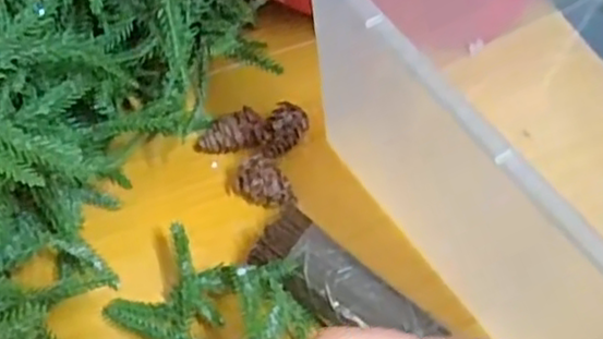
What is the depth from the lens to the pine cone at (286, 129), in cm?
43.2
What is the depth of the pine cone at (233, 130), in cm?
42.9
